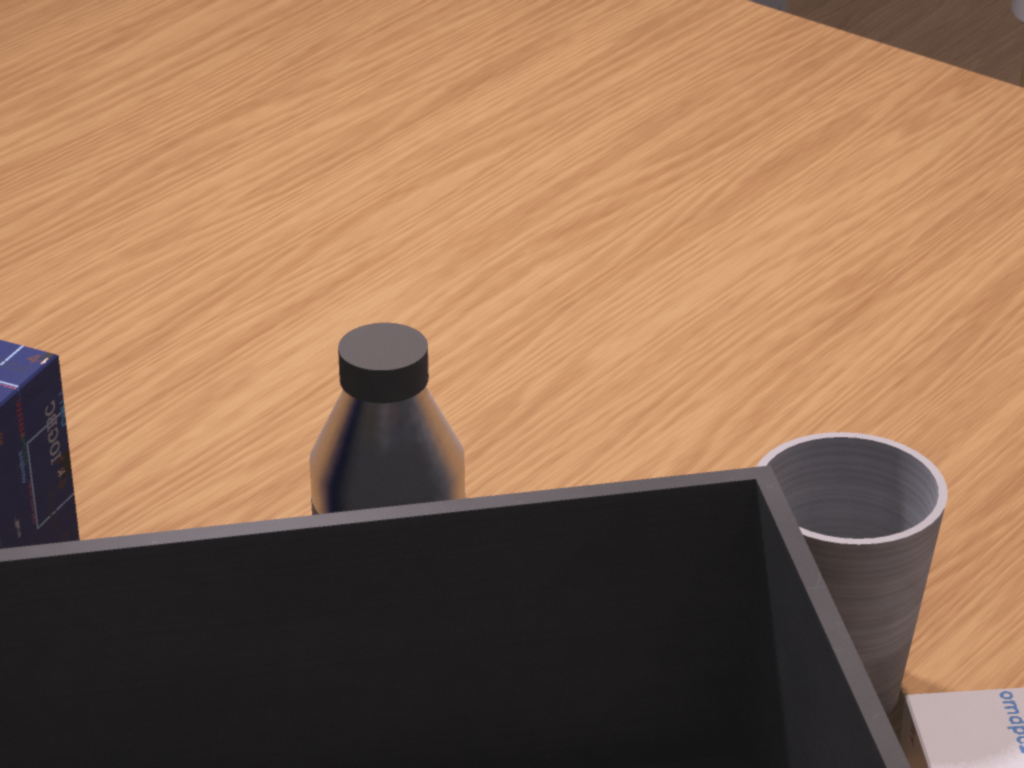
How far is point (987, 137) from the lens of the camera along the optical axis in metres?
1.329

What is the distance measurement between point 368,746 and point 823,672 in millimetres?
173

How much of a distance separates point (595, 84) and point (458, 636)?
554 mm

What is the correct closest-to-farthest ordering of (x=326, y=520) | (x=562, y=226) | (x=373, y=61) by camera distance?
1. (x=326, y=520)
2. (x=562, y=226)
3. (x=373, y=61)

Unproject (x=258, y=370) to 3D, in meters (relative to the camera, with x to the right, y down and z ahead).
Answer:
(-0.109, -0.006, 1.151)

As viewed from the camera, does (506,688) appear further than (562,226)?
No

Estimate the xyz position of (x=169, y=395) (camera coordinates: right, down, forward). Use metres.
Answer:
(-0.145, 0.005, 1.135)

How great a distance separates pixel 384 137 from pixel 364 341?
1.485 ft

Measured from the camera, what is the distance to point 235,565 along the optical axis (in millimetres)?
852

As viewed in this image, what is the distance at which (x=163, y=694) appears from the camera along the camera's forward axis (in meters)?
0.874

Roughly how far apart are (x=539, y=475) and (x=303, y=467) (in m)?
0.096

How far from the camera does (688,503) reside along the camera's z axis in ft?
2.858

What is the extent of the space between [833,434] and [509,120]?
44.1 cm

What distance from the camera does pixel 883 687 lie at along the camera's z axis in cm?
94.3

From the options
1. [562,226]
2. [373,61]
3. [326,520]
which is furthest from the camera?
[373,61]

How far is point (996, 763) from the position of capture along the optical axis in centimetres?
89.7

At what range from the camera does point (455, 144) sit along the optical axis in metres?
1.325

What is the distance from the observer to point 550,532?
867 mm

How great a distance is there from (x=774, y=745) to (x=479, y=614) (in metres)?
0.107

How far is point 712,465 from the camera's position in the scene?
1.089 m

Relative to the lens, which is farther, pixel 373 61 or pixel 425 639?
pixel 373 61

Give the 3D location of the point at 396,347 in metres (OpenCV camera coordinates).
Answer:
(-0.038, -0.012, 0.889)

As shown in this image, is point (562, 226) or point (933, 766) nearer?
point (933, 766)
